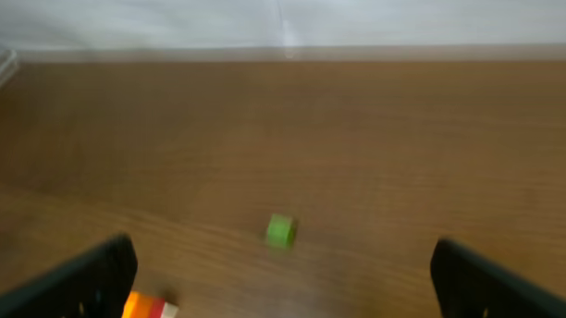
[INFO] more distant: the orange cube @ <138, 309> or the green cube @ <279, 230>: green cube
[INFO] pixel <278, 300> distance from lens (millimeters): 332
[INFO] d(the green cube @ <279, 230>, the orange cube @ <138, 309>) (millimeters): 169
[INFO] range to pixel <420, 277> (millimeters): 323
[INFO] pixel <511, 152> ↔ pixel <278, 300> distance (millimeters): 348
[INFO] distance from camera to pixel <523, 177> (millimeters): 368
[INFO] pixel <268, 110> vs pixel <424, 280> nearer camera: pixel <424, 280>
